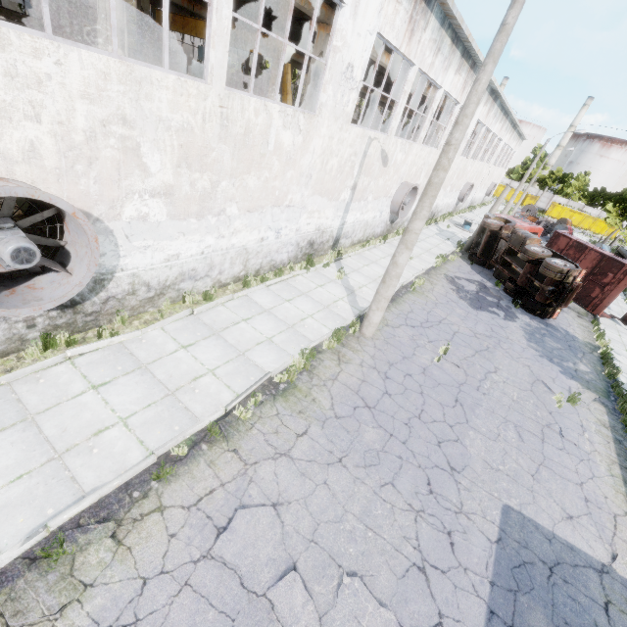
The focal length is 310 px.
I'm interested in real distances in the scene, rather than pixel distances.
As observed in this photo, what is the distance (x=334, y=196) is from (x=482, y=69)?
696 cm

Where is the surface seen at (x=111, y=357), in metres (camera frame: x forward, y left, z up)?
(6.91, 4.46, -0.96)

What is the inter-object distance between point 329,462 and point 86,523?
3.98m

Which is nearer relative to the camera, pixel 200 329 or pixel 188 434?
pixel 188 434

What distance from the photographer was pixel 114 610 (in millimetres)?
3861

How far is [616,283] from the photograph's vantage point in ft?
57.8

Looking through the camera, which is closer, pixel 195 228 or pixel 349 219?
pixel 195 228

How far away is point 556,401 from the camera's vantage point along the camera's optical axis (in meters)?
10.1

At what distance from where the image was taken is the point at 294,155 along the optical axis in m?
9.80

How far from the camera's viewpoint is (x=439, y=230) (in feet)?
84.6

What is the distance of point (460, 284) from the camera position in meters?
16.7

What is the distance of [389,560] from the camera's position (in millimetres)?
5117

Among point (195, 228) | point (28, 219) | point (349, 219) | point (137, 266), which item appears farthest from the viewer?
point (349, 219)

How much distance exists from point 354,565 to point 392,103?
5031cm

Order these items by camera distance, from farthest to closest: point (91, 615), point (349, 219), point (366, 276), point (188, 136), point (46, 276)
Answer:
point (349, 219) > point (366, 276) > point (188, 136) > point (46, 276) > point (91, 615)

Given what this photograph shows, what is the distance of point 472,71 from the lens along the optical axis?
58.4ft

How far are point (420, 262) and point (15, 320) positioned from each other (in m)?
17.1

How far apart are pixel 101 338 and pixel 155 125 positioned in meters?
4.76

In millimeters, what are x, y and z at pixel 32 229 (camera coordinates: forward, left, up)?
(8414, 7533, 2248)

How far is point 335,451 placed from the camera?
21.3 ft

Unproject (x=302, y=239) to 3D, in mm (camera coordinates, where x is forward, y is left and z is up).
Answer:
(12711, 457, 2999)

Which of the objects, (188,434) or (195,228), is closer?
(188,434)

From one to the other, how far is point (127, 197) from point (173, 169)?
118 centimetres
